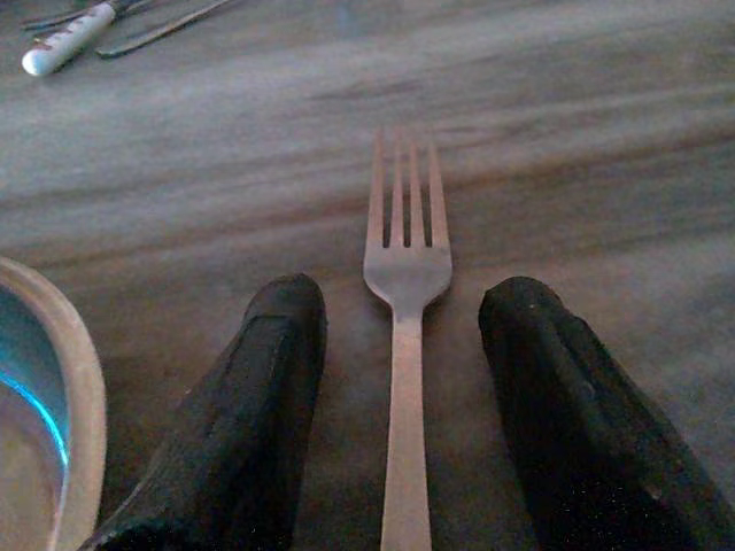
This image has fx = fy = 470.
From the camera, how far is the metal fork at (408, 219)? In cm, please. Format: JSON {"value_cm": 13.5}
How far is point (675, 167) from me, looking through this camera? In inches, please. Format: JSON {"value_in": 5.8}
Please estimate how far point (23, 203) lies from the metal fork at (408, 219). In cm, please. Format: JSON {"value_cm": 13.3}
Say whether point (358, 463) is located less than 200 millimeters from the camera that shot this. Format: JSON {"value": true}
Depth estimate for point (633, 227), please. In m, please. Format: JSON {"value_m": 0.129}
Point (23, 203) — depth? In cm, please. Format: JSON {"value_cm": 16.0}
